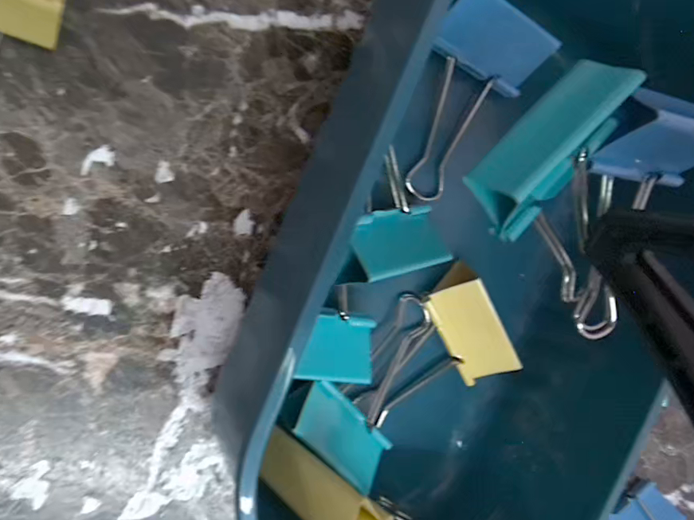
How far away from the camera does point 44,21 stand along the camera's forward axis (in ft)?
0.484

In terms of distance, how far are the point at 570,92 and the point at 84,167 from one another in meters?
0.166

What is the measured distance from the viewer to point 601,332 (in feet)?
0.784

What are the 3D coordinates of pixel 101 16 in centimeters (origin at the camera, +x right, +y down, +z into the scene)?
(-8.4, -7.9, 17.0)

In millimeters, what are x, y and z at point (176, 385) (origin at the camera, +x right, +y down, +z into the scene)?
(-69, 48, 205)

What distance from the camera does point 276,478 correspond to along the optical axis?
20.8 cm

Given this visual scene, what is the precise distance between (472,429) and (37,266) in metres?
0.208

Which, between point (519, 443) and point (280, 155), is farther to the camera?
point (519, 443)

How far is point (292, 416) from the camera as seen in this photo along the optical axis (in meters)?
0.221

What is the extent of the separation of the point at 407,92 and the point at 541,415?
0.157m

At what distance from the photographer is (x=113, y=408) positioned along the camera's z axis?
0.193 meters

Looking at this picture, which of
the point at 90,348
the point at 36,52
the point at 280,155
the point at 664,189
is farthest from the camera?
the point at 664,189

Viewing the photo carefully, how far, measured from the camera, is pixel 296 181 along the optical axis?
21.9 cm

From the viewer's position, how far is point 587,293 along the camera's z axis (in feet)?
0.747

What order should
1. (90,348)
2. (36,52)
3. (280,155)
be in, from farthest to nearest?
1. (280,155)
2. (90,348)
3. (36,52)

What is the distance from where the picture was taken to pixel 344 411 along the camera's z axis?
0.231m

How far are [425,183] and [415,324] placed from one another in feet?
0.195

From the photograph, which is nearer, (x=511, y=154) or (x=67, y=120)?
(x=67, y=120)

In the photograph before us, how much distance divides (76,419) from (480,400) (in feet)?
0.604

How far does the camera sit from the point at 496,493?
258mm

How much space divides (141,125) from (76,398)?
0.099 metres

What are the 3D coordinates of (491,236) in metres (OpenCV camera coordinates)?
(0.062, -0.010, 0.271)

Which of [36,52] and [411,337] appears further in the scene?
[411,337]
